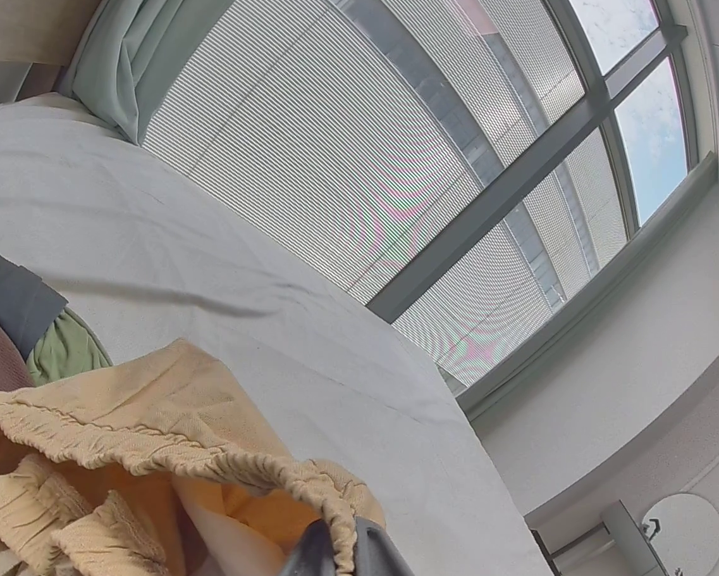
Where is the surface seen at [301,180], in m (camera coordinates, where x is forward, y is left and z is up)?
(1.234, 0.213, 0.415)

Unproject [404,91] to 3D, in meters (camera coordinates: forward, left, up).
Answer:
(1.188, -0.175, 0.754)

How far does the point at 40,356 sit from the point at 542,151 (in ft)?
6.061

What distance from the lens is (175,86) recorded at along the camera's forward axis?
2.965ft

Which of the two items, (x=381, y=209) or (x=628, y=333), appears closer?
(x=381, y=209)

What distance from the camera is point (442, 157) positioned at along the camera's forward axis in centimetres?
139.2

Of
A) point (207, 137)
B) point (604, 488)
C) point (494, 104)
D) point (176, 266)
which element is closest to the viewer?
point (176, 266)

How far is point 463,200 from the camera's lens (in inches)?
60.65

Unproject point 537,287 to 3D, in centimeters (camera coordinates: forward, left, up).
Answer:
(184.8, -106.4, 3.6)

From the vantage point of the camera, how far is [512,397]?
1.976 m

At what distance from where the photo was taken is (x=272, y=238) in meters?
1.195

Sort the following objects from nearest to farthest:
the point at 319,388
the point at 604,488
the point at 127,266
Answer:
the point at 127,266
the point at 319,388
the point at 604,488

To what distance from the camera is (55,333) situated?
9.37 inches

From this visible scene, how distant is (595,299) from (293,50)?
2.078 metres

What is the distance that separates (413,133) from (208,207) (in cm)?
83.8

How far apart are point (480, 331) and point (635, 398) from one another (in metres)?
1.032

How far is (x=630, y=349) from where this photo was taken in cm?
166.4

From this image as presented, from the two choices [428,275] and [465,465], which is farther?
[428,275]

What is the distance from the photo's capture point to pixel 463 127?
1349 mm

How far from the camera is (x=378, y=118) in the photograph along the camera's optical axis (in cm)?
121.1

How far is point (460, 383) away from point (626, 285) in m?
1.312

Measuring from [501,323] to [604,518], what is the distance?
4.746 ft

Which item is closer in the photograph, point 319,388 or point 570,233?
point 319,388
